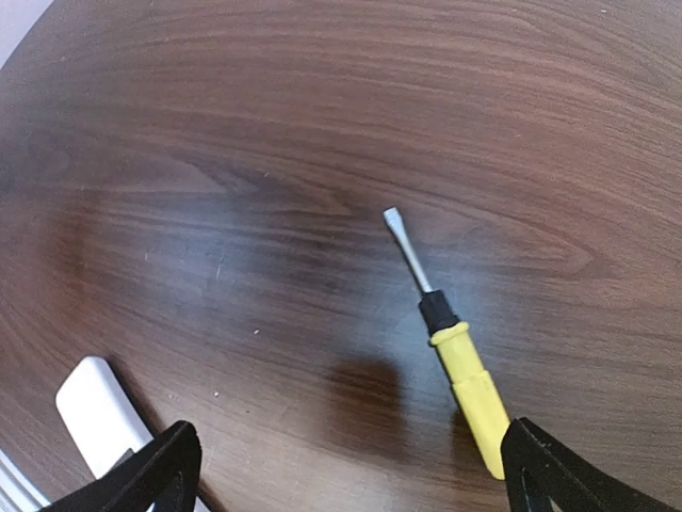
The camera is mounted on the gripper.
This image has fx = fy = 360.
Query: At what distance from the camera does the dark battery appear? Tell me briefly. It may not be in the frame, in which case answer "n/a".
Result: n/a
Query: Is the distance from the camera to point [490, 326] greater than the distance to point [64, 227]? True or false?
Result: false
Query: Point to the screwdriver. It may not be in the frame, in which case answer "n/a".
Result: [460, 364]
